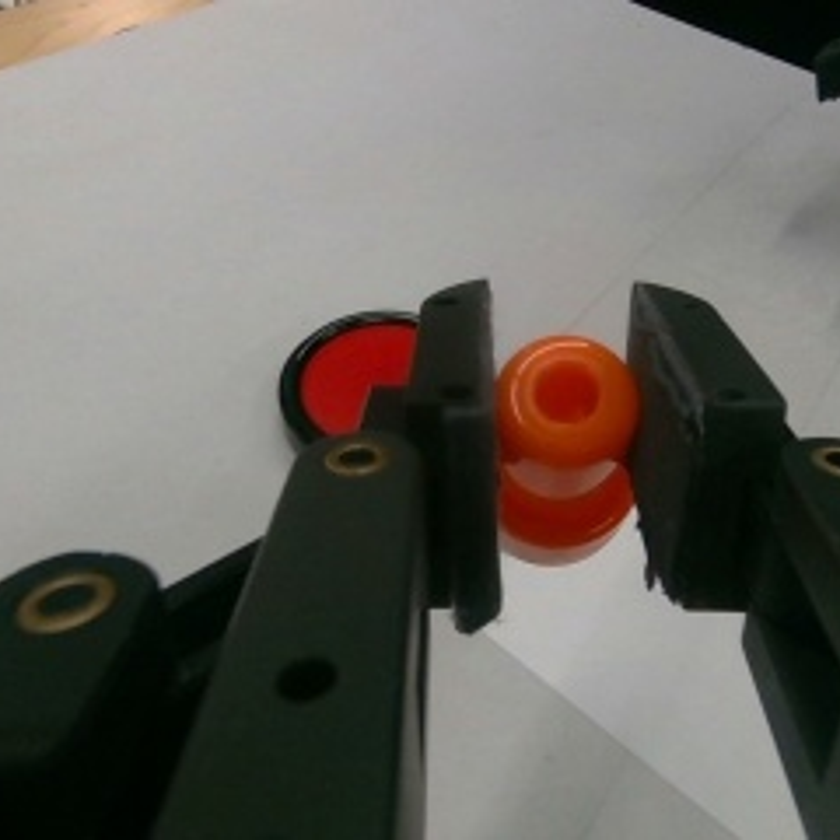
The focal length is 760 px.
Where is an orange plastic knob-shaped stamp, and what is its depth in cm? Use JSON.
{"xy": [565, 386], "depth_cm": 10.6}
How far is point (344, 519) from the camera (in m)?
0.068
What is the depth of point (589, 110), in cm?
40.2
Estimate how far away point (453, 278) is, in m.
0.298
